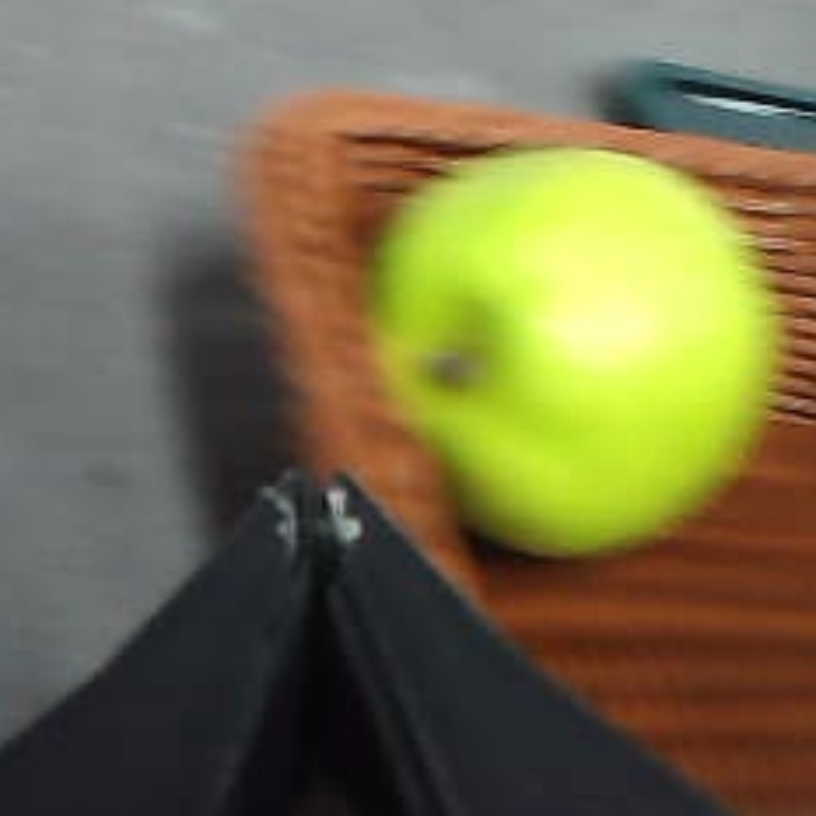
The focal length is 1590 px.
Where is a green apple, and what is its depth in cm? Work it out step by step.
Position in the image: (565, 302)
Edges: (474, 163), (687, 513)
Span in pixels = √((687 - 474)² + (513 - 163)²) = 410 px
True span ≈ 7.2 cm
Distance from the camera = focal length × true span / span in pixels = 1590 × 7.2 / 410 = 27.9 cm
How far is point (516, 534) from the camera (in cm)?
27.1
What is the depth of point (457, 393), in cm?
26.2
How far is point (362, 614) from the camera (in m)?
0.104
